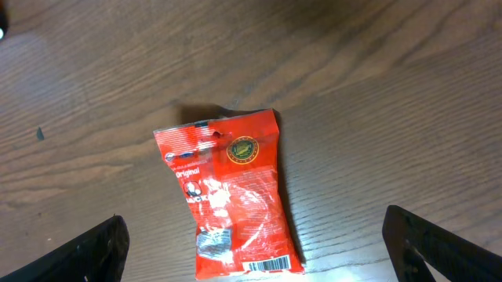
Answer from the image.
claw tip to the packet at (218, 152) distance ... 5.6 inches
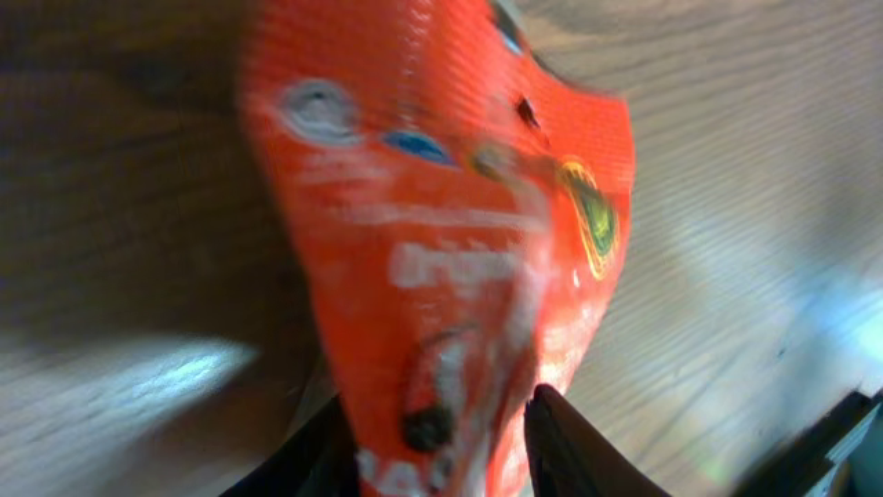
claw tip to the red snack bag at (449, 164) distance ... 2.0 inches
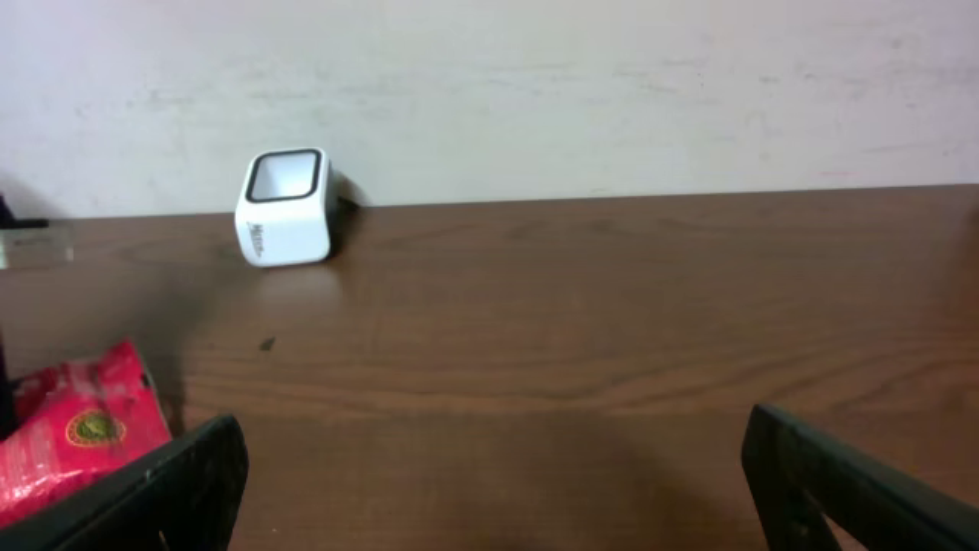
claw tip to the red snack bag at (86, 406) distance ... 13.5 inches
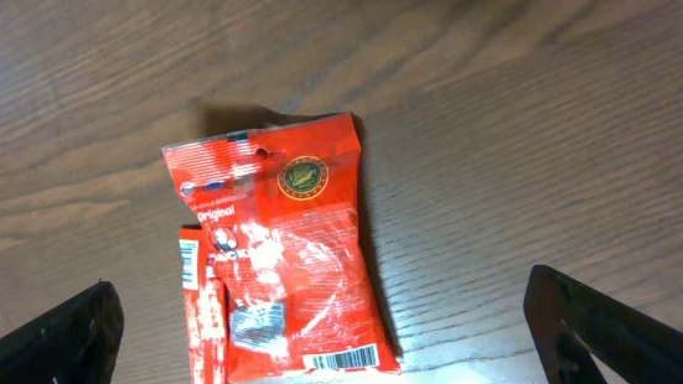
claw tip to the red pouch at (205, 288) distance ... 7.7 inches
